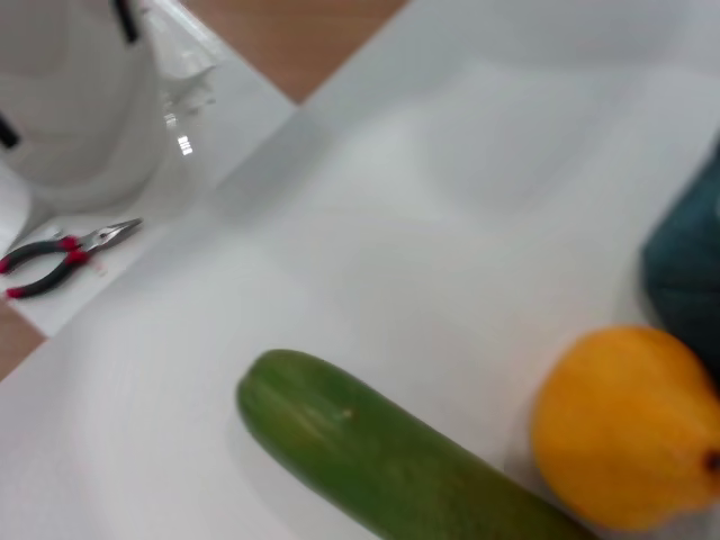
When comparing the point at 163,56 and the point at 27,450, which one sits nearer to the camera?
the point at 27,450

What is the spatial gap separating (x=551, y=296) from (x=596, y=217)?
0.152 feet

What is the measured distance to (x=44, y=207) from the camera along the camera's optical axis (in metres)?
0.737

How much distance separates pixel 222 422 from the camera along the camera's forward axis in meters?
0.273

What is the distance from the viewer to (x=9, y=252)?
2.414 ft

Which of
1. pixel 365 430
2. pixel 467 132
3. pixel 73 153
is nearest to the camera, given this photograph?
pixel 365 430

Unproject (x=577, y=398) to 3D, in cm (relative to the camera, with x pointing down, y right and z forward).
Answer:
(4.6, 7.6, 24.9)

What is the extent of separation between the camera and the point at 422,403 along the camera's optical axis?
288mm

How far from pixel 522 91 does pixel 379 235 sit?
0.104m

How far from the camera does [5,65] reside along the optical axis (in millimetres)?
533

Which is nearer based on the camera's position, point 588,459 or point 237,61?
point 588,459

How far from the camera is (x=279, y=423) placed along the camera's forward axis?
23.4 cm

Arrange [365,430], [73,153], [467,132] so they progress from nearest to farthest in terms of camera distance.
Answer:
[365,430] → [467,132] → [73,153]

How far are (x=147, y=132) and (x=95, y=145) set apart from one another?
7.1 centimetres

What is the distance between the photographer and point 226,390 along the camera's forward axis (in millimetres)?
276

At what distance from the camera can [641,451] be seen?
227 mm

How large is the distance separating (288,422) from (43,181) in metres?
0.564

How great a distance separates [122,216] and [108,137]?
0.104m

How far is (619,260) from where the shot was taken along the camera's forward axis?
32.5cm

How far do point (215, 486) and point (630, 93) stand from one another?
26.9 centimetres

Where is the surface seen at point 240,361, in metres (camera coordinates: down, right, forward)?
(0.037, -0.052, 0.279)

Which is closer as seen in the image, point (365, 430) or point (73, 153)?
point (365, 430)

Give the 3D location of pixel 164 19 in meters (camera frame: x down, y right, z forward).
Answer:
(-0.307, -0.246, 0.836)
